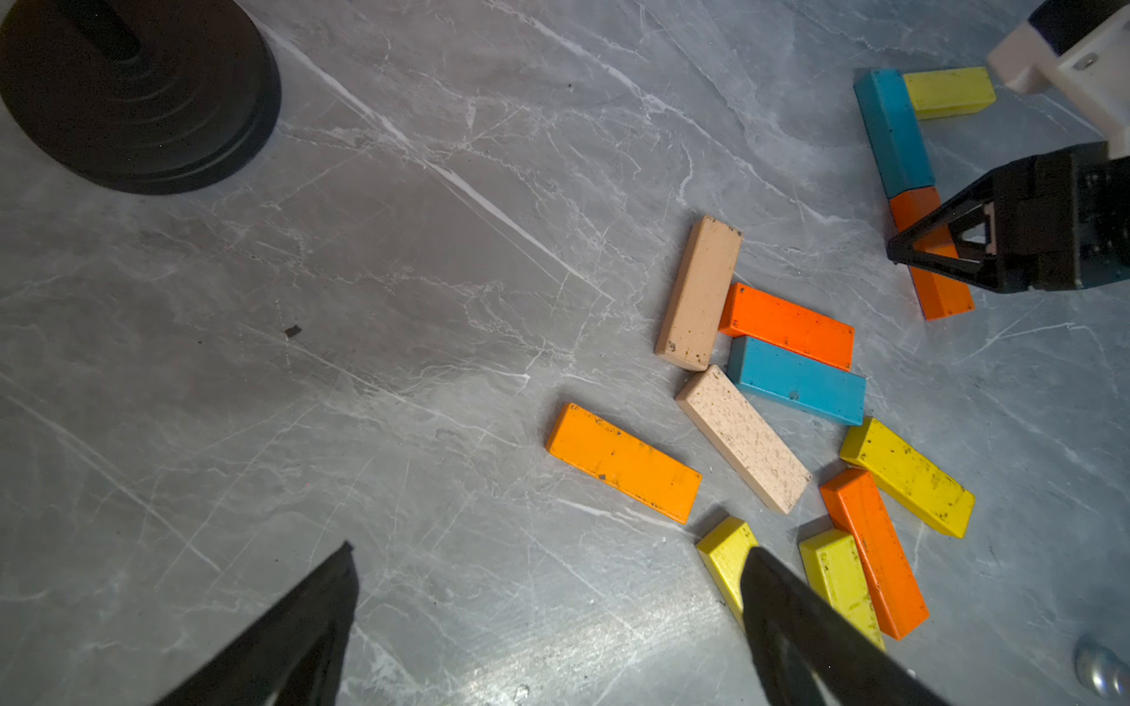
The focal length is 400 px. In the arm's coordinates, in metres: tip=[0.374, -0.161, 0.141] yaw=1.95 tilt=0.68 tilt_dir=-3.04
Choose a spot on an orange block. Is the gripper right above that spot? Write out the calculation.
Orange block: at (849, 493)
Spot straight below the gripper: (504, 490)
Gap right in the image ≈ 0.207 m
Gap up in the image ≈ -0.007 m
Image right, in the arm's axes = (cos(yaw), sin(yaw)) = (cos(1.95), sin(1.95)) = (-0.370, 0.929)
Image up, in the arm's axes = (-sin(yaw), cos(yaw)) = (-0.929, -0.370)
Move = gap right * image right + gap up * image up = 0.207 * (-0.370, 0.929) + (-0.007) * (-0.929, -0.370) = (-0.070, 0.195) m
New position = tip + move = (0.374, -0.161) + (-0.070, 0.195) = (0.304, 0.034) m
Length of the move = sqrt((-0.070)^2 + 0.195^2) = 0.207 m
Lined up (within 0.02 m)? 0.207 >= 0.02, so no
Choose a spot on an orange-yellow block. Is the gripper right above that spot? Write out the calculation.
Orange-yellow block: at (586, 442)
Spot straight below the gripper: (504, 490)
Gap right in the image ≈ 0.041 m
Gap up in the image ≈ 0.024 m
Image right, in the arm's axes = (cos(yaw), sin(yaw)) = (cos(1.95), sin(1.95)) = (-0.370, 0.929)
Image up, in the arm's axes = (-sin(yaw), cos(yaw)) = (-0.929, -0.370)
Move = gap right * image right + gap up * image up = 0.041 * (-0.370, 0.929) + 0.024 * (-0.929, -0.370) = (-0.037, 0.029) m
New position = tip + move = (0.374, -0.161) + (-0.037, 0.029) = (0.337, -0.132) m
Length of the move = sqrt((-0.037)^2 + 0.029^2) = 0.047 m
Lined up (within 0.02 m)? 0.047 >= 0.02, so no
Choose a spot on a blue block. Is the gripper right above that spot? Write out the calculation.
Blue block: at (767, 371)
Spot straight below the gripper: (504, 490)
Gap right in the image ≈ 0.155 m
Gap up in the image ≈ 0.062 m
Image right, in the arm's axes = (cos(yaw), sin(yaw)) = (cos(1.95), sin(1.95)) = (-0.370, 0.929)
Image up, in the arm's axes = (-sin(yaw), cos(yaw)) = (-0.929, -0.370)
Move = gap right * image right + gap up * image up = 0.155 * (-0.370, 0.929) + 0.062 * (-0.929, -0.370) = (-0.115, 0.121) m
New position = tip + move = (0.374, -0.161) + (-0.115, 0.121) = (0.259, -0.040) m
Length of the move = sqrt((-0.115)^2 + 0.121^2) = 0.167 m
Lined up (within 0.02 m)? 0.167 >= 0.02, so no
